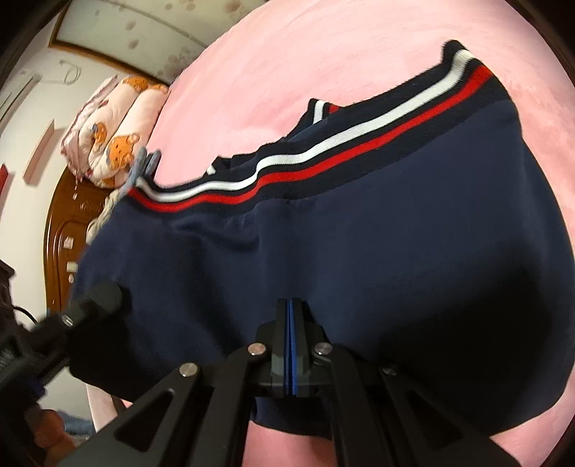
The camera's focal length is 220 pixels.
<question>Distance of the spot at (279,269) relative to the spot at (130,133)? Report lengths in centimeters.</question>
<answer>118.7 centimeters.</answer>
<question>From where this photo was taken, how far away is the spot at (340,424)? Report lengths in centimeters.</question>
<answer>4.2 centimeters.</answer>
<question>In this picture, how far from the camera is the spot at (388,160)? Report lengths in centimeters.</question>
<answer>10.2 centimeters.</answer>
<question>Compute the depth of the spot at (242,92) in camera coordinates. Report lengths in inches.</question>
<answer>9.7 inches.</answer>
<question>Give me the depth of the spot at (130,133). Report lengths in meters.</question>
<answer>0.791 meters.</answer>
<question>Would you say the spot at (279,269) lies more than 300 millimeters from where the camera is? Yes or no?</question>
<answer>No.</answer>
